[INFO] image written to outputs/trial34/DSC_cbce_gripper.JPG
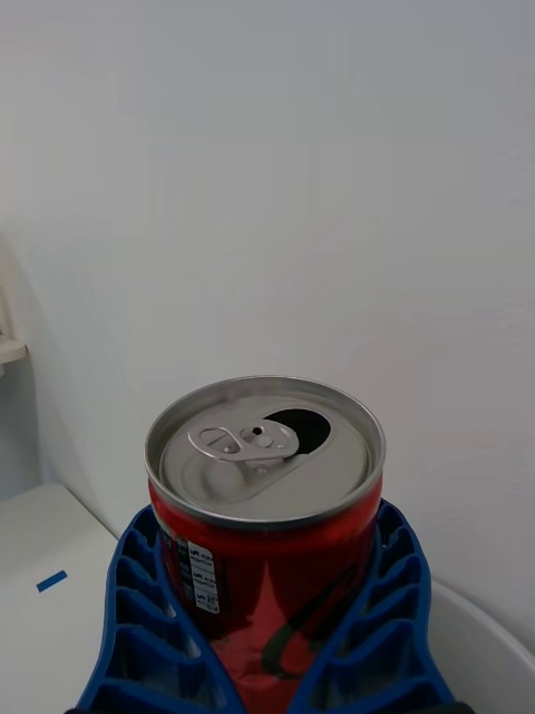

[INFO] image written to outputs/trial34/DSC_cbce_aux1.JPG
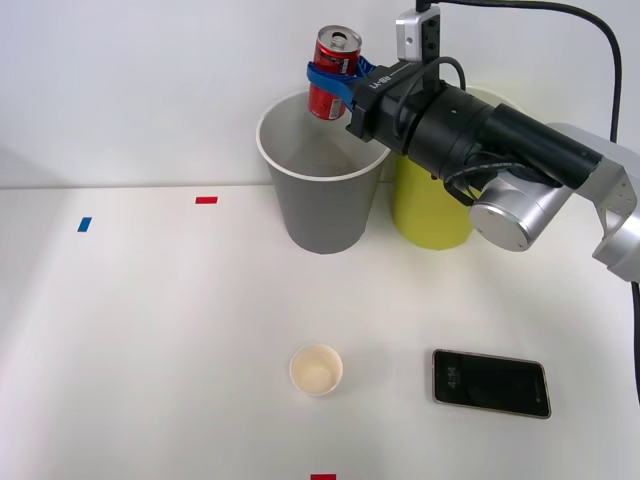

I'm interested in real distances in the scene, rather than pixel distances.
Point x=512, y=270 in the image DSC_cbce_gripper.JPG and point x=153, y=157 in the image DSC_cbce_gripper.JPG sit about 11.1 inches from each other.
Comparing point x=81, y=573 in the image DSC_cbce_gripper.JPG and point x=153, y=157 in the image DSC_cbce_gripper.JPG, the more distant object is point x=81, y=573 in the image DSC_cbce_gripper.JPG.
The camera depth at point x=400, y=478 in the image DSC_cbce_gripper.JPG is 9.3 inches.
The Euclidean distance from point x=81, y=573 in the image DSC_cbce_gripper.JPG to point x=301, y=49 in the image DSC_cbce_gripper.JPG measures 25.2 inches.
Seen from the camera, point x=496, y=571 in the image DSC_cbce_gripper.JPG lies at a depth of 8.1 inches.
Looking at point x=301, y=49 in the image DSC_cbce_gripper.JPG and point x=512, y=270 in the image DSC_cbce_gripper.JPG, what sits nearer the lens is point x=512, y=270 in the image DSC_cbce_gripper.JPG.
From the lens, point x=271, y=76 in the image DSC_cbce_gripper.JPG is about 9.5 inches away.
